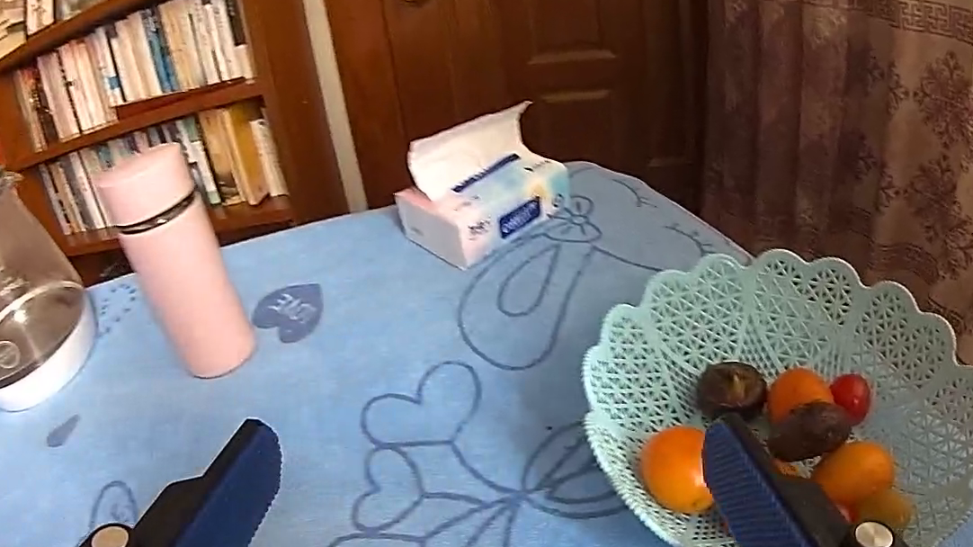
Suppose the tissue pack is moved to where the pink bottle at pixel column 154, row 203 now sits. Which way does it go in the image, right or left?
Left.
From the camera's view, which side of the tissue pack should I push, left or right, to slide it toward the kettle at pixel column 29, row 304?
Right.
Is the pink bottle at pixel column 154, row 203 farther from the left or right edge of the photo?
Right.
